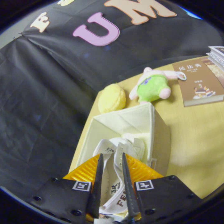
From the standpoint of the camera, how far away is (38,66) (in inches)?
24.36

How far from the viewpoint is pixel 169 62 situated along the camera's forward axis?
564 mm

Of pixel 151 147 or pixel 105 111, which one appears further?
pixel 105 111

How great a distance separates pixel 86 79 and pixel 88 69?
124 millimetres

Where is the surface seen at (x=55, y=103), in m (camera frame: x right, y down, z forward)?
(-0.445, -0.081, 0.712)

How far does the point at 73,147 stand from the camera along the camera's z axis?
742 millimetres

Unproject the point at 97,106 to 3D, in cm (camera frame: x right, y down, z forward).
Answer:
(-9.6, -4.0, 68.3)

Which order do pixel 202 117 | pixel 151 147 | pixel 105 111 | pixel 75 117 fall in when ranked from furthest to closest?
1. pixel 75 117
2. pixel 105 111
3. pixel 202 117
4. pixel 151 147

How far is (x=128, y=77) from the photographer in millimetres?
809

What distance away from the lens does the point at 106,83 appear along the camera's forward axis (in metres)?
0.94

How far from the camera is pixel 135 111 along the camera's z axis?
223mm

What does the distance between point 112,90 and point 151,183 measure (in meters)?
0.49

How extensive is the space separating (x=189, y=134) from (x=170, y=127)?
7.2 cm

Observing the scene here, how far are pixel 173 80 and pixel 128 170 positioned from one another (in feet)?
1.49

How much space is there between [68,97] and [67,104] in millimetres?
65

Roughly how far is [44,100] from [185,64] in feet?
3.05

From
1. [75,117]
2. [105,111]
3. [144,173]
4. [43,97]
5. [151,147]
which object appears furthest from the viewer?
[75,117]

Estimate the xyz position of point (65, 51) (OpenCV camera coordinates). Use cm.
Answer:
(-40.0, -60.2, 66.4)

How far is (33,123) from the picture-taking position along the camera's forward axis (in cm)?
56.5

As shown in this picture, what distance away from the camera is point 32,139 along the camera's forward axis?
534 mm

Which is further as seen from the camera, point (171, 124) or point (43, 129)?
point (43, 129)

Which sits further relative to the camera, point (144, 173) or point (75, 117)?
point (75, 117)

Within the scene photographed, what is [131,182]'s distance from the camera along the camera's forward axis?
0.226ft
